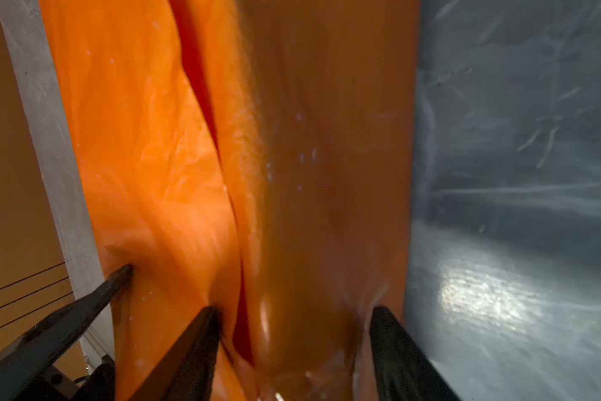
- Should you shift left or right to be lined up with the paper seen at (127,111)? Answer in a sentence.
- With respect to the fingers, the paper seen at (127,111) is located on the left.
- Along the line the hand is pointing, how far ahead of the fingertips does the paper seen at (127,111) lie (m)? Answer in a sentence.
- Along the tool axis, the paper seen at (127,111) sits beyond the tool tip by 0.025 meters.
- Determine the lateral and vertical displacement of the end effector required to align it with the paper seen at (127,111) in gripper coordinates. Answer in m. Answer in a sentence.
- To center the paper seen at (127,111) on the tool axis, the gripper moves 0.055 meters to the left and 0.060 meters up.
